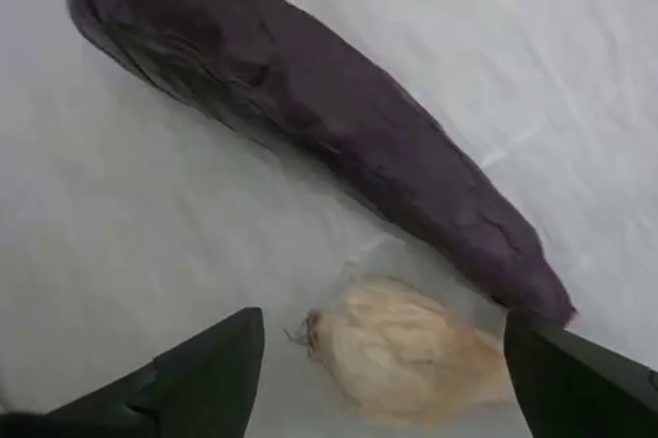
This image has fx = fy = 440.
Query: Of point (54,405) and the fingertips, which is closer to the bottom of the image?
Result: Point (54,405) is closer to the bottom edge than the fingertips.
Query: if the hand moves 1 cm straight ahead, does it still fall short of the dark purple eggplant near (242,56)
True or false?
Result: true
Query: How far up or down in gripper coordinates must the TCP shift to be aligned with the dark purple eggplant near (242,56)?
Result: You'd move 6.2 cm up.
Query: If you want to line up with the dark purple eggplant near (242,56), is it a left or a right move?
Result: My answer: left.
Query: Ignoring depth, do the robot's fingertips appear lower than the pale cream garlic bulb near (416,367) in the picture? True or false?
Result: False.
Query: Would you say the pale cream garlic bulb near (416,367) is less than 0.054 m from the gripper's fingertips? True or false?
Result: true
